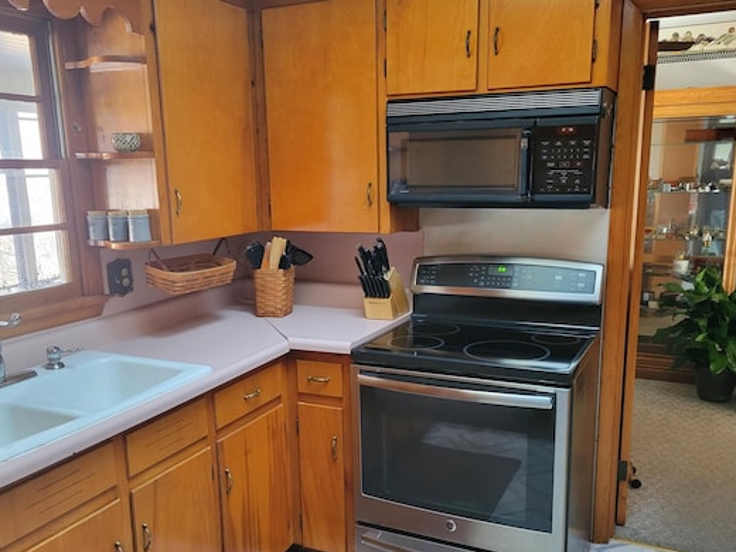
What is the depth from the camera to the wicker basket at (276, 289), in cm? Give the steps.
Opposite edges: (274, 269), (273, 317)
Real span across the line of sight ≈ 18.9 cm
Apparent span = √((274 − 273)² + (317 − 269)²) = 48 px
Focal length ≈ 700 px
Distance = focal length × real span / apparent span = 700 × 18.9 / 48 = 275.6 cm
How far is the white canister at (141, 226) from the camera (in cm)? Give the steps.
Opposite edges: (139, 210), (139, 243)
Real span across the line of sight ≈ 10.4 cm
Apparent span = 243 − 210 = 33 px
Distance = focal length × real span / apparent span = 700 × 10.4 / 33 = 220.6 cm
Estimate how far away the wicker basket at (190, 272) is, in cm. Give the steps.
Opposite edges: (146, 279), (236, 269)
Real span across the line of sight ≈ 32.3 cm
Apparent span = √((236 − 146)² + (279 − 269)²) = 91 px
Distance = focal length × real span / apparent span = 700 × 32.3 / 91 = 248.5 cm
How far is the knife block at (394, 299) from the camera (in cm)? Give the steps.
Opposite edges: (393, 267), (393, 320)
Real span across the line of sight ≈ 20.4 cm
Apparent span = 320 − 267 = 53 px
Distance = focal length × real span / apparent span = 700 × 20.4 / 53 = 269.4 cm
